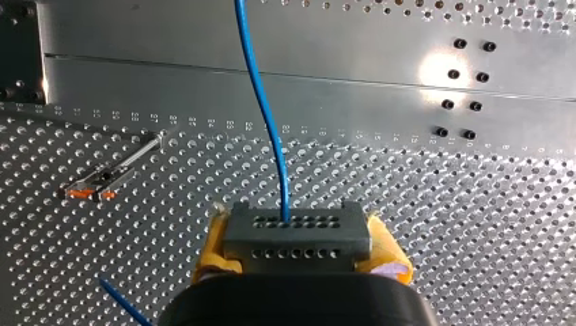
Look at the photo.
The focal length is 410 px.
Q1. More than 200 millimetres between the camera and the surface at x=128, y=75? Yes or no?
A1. yes

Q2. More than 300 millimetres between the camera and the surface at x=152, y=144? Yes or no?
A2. yes

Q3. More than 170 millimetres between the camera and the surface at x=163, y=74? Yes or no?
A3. yes

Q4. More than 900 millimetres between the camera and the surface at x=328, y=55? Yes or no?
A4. no

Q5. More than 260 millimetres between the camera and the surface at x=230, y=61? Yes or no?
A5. yes

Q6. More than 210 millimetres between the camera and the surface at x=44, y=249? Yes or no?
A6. yes

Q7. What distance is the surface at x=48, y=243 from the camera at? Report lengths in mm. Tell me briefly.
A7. Close to 478 millimetres.

